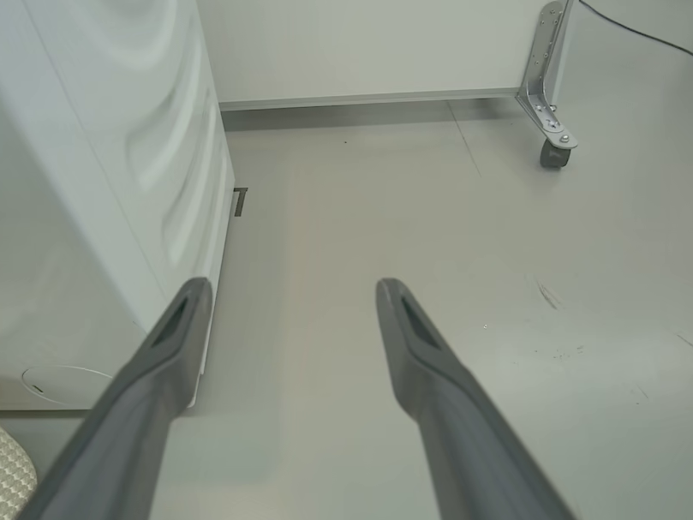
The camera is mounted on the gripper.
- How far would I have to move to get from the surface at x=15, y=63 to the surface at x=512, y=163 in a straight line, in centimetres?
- From the surface at x=15, y=63 to the surface at x=512, y=163 it is 78.1 cm.
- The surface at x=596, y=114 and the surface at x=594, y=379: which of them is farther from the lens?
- From the camera's viewpoint, the farther of the surface at x=596, y=114 and the surface at x=594, y=379 is the surface at x=596, y=114.
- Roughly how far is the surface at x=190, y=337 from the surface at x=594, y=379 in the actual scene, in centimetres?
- distance from the surface at x=190, y=337 to the surface at x=594, y=379 is roughly 55.5 cm
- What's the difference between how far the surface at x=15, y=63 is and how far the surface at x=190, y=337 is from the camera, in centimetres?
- How much farther the surface at x=15, y=63 is than the surface at x=190, y=337 from the camera: 10.6 cm.
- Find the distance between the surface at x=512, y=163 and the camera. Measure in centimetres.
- From where the picture was taken, the surface at x=512, y=163 is about 81.7 cm away.
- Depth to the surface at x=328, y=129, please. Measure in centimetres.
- Measured from the camera, the surface at x=328, y=129 is 90.0 cm away.
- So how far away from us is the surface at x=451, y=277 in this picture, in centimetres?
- The photo places the surface at x=451, y=277 at a depth of 62.5 cm.
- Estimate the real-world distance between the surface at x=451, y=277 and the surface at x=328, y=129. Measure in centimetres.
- The vector from the surface at x=451, y=277 to the surface at x=328, y=129 has a length of 44.7 cm.
